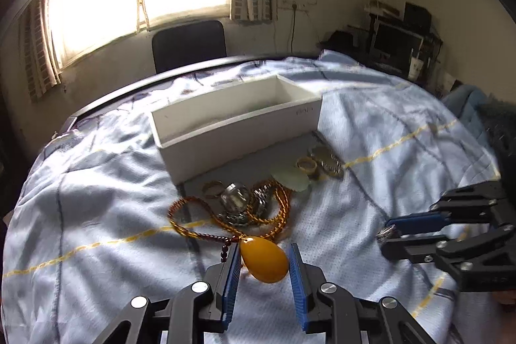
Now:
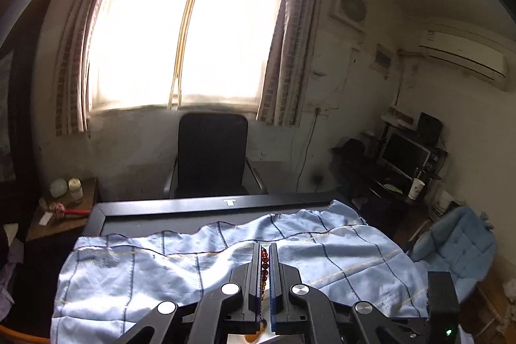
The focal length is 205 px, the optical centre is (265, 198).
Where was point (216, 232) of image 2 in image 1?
[192, 81]
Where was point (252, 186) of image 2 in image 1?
hidden
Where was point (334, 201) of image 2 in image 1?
[326, 51]
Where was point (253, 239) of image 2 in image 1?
[235, 76]
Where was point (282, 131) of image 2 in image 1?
[261, 29]
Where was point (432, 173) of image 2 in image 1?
[429, 55]
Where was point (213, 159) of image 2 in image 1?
hidden
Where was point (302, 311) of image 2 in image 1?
on the gripper
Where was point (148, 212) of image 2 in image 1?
[120, 94]
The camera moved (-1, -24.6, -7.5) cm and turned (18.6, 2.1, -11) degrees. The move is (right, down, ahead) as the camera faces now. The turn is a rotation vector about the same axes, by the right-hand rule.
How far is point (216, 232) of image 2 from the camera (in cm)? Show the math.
In image 1: (192, 81)
Lens distortion: too large to triangulate
Depth by eye ~ 52.4 cm
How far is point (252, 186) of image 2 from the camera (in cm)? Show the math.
In image 1: hidden, so can't triangulate
Depth by eye ~ 143.4 cm
